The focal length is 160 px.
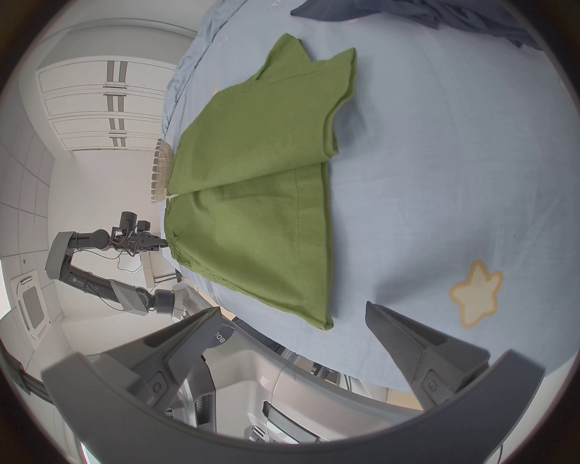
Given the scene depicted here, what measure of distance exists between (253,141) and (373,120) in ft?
0.32

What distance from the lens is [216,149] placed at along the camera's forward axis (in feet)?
0.56

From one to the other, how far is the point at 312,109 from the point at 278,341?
229 millimetres

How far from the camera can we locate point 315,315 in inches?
4.47

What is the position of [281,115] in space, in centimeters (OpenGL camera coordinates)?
(-0.6, 9.5, -10.9)

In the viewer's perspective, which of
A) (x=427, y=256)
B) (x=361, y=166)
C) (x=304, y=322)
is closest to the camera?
(x=427, y=256)

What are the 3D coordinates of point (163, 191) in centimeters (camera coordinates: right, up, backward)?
(-46.8, 15.3, -47.8)

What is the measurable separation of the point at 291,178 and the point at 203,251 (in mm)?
184

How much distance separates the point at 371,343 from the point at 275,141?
0.17 m

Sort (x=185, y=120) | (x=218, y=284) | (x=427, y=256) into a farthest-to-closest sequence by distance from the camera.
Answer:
1. (x=185, y=120)
2. (x=218, y=284)
3. (x=427, y=256)

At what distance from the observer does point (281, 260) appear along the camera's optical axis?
0.435 feet

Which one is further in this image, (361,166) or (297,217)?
(297,217)

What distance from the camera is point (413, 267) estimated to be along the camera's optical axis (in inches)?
2.98

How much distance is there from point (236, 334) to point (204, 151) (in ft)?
0.94

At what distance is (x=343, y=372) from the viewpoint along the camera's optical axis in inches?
4.38

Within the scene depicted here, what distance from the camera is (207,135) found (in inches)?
7.19

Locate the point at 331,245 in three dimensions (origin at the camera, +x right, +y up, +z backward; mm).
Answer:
(30, -9, -108)

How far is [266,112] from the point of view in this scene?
0.12m

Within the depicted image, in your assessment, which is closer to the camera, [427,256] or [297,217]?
[427,256]

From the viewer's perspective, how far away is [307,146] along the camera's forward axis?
0.09 m

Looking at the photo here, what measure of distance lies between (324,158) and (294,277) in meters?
0.09

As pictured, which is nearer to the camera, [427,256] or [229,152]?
[427,256]

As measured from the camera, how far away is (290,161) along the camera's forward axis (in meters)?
0.10
